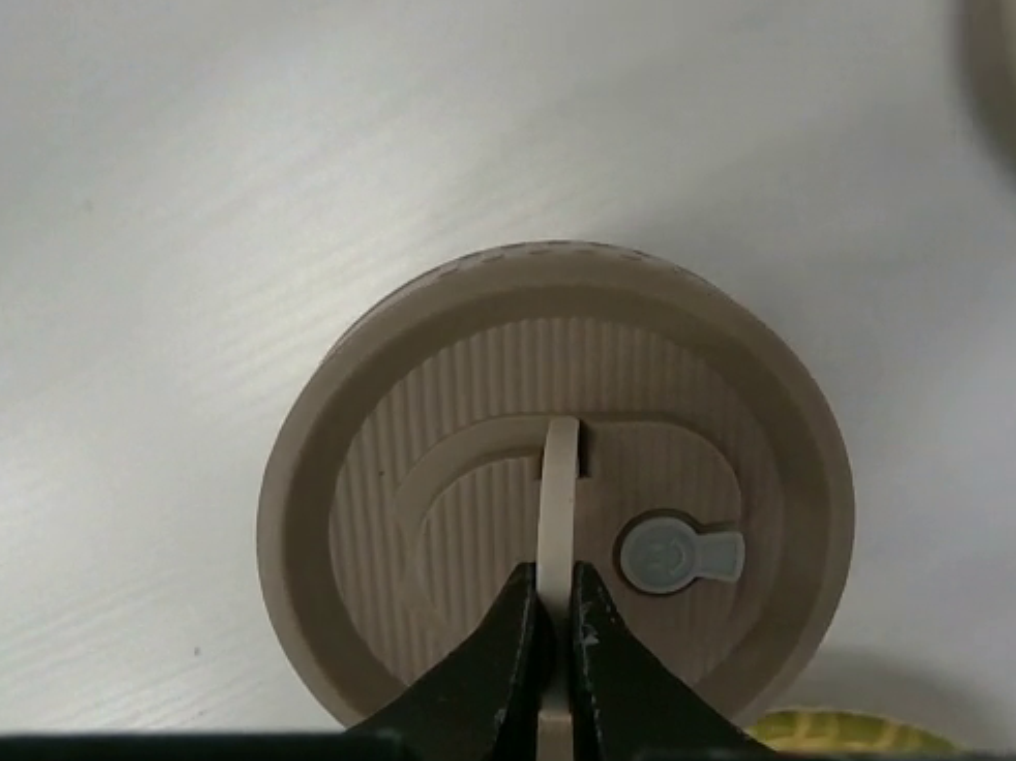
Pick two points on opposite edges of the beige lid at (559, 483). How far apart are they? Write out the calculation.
True size ≈ 11.0 cm
Endpoints: (263, 483), (851, 483)
Size in the image = 851 − 263 = 588 px
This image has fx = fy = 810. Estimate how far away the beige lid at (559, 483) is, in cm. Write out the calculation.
Depth = focal length × true size / size in the image = 810 × 11.0 / 588 = 15.2 cm
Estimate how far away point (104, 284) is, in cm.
21.2
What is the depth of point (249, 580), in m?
0.234
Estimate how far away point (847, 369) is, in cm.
20.7
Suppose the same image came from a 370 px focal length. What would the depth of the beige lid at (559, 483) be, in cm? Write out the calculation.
Depth = focal length × true size / size in the image = 370 × 11.0 / 588 = 6.9 cm
